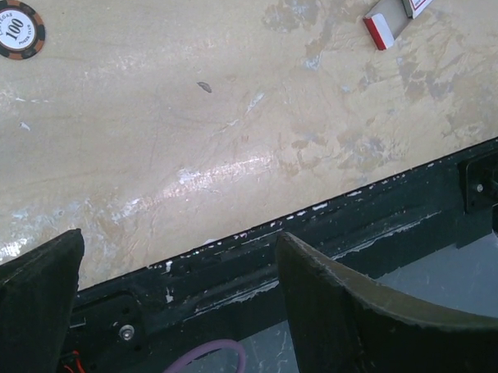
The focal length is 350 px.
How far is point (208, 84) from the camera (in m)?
0.305
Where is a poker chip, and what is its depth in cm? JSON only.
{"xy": [12, 22], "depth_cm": 24.6}
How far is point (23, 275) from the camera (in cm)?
9.4
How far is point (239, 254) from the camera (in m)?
0.344
